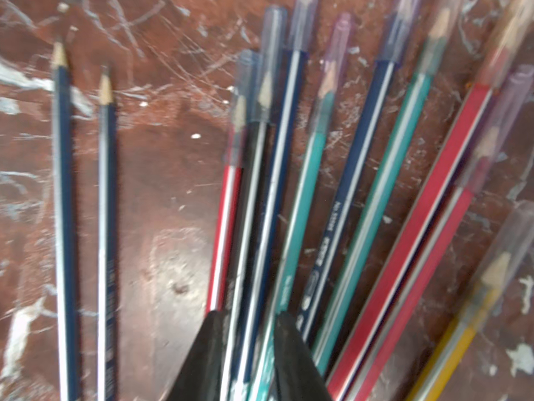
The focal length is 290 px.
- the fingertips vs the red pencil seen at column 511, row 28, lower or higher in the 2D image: lower
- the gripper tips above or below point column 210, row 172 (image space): below
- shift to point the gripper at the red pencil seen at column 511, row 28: 9.7 cm to the right; 8.1 cm up
